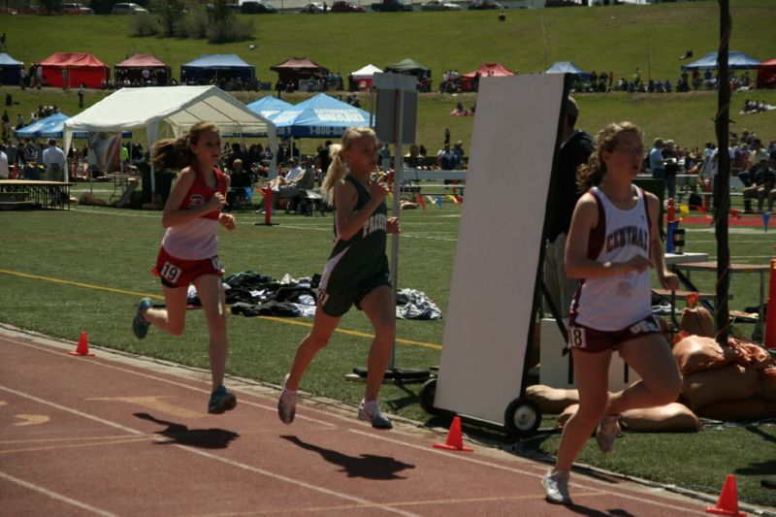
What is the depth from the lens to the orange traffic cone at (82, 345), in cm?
1105.5
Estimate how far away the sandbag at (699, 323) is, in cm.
976.6
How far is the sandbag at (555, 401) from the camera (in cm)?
892.2
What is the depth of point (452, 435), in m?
7.906
